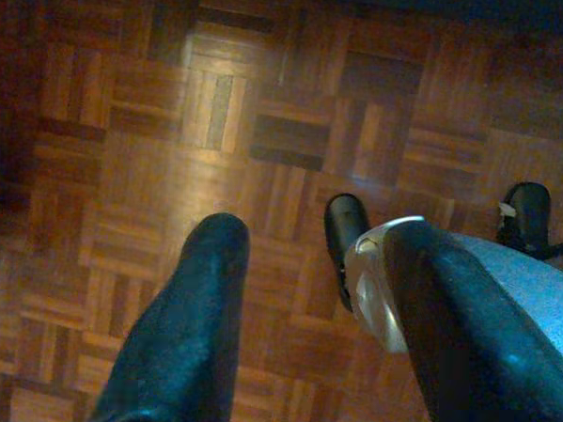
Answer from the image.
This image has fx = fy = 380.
How far are the surface at (457,224) and the surface at (396,408) from each other, in mm? Digits only.
Answer: 360
From where this photo was taken, how far away is the surface at (555,143), in mm? Digits only.
Answer: 609
Let me know the depth of the surface at (377,59). Use mm. Digits only.
Answer: 617
Roughly how far is the surface at (19,283) from the surface at (542,56) in the actual scene, in mm? Digits only.
Answer: 996
Tell me the distance from the viewpoint to the surface at (413,159). Use mm. Digits only.
Answer: 632
Camera-to-surface at (542,56) range, in mm? Digits only.
Answer: 596
Find the depth of the surface at (396,408). Use mm. Digits only.
Answer: 699
Straight-line distance, the surface at (555,143) to the surface at (377,59), in mm? Digits only.
Answer: 322
